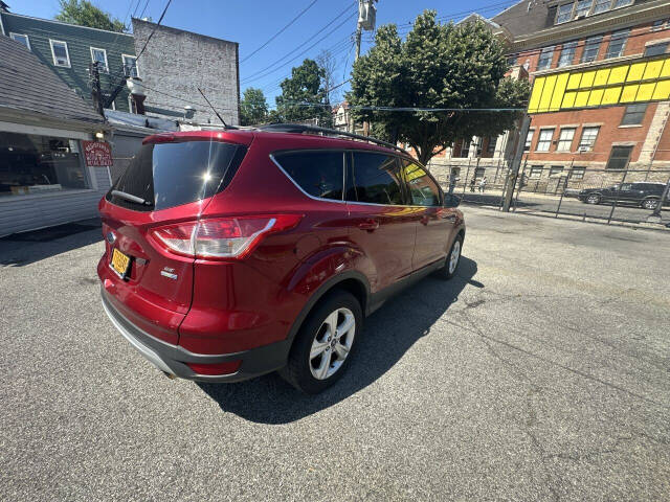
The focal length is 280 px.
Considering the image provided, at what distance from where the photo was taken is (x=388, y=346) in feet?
9.18

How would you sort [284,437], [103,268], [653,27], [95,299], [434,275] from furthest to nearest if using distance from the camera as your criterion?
[653,27], [434,275], [95,299], [103,268], [284,437]

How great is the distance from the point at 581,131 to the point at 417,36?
2097 cm

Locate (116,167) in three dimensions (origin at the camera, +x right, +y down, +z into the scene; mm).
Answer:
(-7664, -2922, 9875)

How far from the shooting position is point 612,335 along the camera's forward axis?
3.21m

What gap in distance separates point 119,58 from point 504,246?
88.5ft

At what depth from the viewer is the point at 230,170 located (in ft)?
5.32

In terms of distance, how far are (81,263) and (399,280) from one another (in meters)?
5.15

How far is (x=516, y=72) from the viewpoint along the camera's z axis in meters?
27.8

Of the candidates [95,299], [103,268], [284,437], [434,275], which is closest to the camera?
[284,437]

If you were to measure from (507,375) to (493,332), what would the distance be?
2.48 feet

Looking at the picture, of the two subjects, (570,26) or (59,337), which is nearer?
(59,337)

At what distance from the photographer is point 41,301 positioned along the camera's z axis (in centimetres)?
337

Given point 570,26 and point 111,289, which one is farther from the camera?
point 570,26

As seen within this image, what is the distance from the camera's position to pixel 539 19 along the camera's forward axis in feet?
97.0

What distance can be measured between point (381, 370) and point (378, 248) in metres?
1.07

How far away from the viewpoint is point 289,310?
1.74 m

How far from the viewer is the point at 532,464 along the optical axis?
1705mm

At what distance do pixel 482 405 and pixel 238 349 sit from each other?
1856 mm

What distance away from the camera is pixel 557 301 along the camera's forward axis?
4020mm

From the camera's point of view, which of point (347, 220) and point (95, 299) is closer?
point (347, 220)

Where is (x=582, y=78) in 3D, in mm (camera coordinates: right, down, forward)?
(10124, -7042, 11500)

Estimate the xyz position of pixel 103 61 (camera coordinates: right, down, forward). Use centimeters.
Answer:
(-1619, -1327, 1964)
